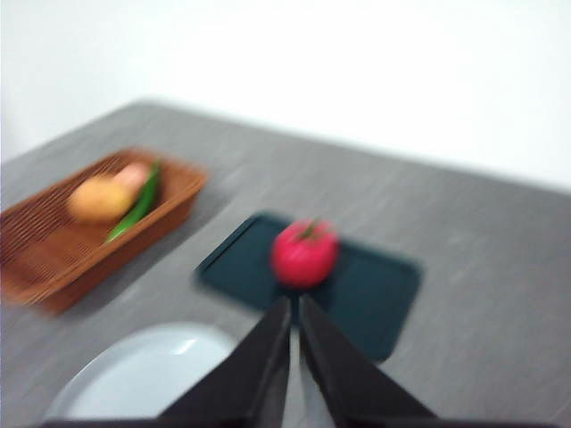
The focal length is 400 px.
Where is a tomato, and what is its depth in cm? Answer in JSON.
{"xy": [304, 250], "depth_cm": 47.1}
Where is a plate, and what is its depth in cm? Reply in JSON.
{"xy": [139, 374], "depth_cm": 41.6}
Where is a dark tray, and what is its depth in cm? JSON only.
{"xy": [368, 293], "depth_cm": 49.5}
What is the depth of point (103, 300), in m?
0.503
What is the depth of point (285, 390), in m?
0.107
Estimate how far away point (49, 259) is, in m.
0.556
